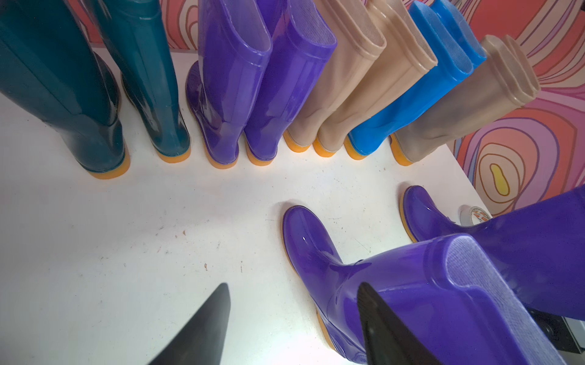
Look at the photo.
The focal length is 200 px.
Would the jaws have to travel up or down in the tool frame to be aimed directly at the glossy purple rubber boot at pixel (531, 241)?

down

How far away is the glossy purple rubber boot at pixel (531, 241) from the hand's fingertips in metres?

0.419 m

